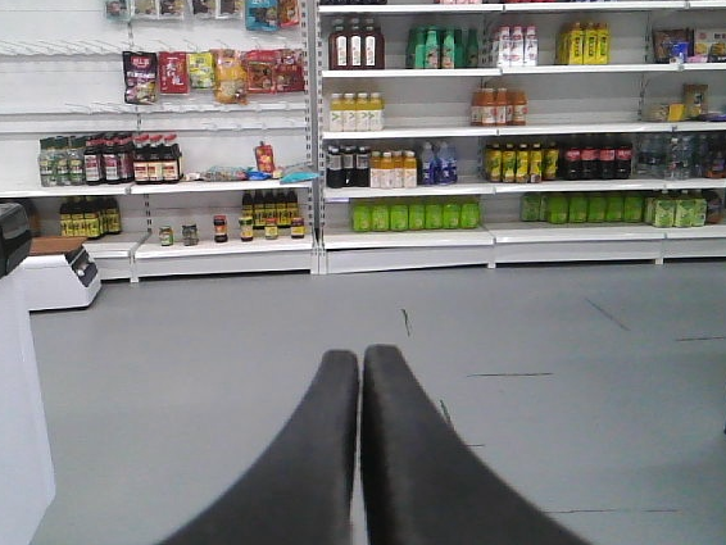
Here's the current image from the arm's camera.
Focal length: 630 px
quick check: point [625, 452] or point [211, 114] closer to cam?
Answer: point [625, 452]
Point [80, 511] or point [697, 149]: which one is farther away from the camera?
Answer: point [697, 149]
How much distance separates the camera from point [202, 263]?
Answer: 10.4 feet
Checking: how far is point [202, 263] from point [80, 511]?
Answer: 5.7 feet
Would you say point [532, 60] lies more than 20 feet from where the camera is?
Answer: no
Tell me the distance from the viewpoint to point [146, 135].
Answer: 10.6 feet
